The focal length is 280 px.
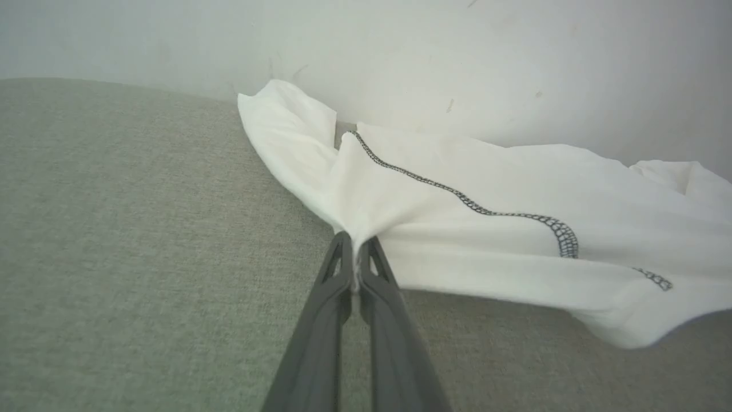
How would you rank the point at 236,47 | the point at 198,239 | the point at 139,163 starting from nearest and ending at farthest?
the point at 198,239 < the point at 139,163 < the point at 236,47

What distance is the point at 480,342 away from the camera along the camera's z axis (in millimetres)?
133

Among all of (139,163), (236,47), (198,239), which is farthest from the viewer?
(236,47)

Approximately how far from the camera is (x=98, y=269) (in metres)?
0.123

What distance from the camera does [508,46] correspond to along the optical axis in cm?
37.0

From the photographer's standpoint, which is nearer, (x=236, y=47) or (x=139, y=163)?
(x=139, y=163)

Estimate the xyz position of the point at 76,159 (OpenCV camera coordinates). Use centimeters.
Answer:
(-18.4, -2.7, 17.2)

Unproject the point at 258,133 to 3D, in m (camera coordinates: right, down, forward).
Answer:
(-0.077, -0.050, 0.207)

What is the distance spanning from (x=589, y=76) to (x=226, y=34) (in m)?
0.516

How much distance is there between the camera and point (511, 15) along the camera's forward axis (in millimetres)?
343

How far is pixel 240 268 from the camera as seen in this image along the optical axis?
0.137 meters

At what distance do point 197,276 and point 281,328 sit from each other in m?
0.047

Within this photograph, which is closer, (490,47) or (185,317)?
(185,317)

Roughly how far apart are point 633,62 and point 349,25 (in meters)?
0.411

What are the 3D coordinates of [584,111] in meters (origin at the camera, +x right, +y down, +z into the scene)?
(0.358, -0.146, 0.438)

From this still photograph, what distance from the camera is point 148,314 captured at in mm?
114

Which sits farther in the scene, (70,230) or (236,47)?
(236,47)

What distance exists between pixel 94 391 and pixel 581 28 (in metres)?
0.548

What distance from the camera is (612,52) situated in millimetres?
372

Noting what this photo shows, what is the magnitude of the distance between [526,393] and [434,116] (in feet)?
1.294

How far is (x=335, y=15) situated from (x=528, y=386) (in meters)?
0.401

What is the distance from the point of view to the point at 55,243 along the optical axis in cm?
12.7

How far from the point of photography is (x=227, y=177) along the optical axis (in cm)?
18.6
